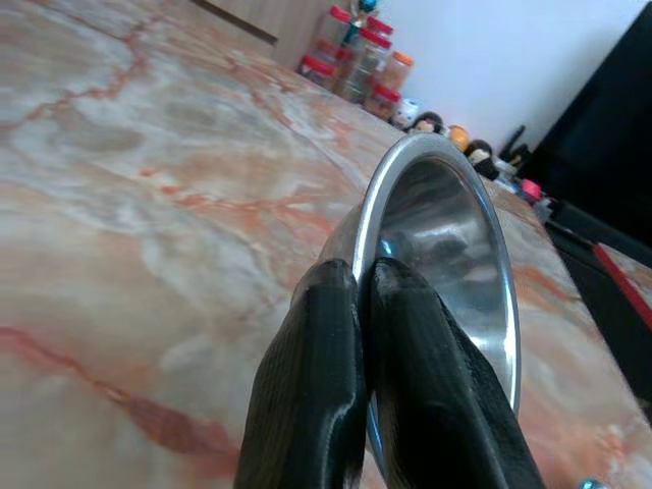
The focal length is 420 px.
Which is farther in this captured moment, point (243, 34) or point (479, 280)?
point (243, 34)

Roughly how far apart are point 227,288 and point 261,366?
18.8 centimetres

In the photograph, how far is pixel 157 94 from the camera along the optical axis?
437 mm

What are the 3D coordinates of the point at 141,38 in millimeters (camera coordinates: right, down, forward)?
(-264, -286, 567)

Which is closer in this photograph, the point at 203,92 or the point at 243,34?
the point at 203,92

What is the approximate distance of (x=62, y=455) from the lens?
0.487 feet

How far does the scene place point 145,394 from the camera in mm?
179

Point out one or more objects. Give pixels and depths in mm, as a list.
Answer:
- bowl (454,238): 184 mm

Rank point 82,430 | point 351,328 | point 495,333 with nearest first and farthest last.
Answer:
point 351,328
point 82,430
point 495,333

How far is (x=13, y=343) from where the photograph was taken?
0.172m

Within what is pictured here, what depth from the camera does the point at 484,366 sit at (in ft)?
0.220

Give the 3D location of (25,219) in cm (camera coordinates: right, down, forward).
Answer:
(-17.0, -1.4, 22.8)

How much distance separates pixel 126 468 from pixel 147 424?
1.8cm

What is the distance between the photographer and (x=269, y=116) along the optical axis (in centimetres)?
53.5

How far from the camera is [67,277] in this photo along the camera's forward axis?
0.209m

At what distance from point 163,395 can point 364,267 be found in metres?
0.135

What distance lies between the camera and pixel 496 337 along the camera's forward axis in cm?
18.3

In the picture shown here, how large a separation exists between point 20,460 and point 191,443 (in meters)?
0.057
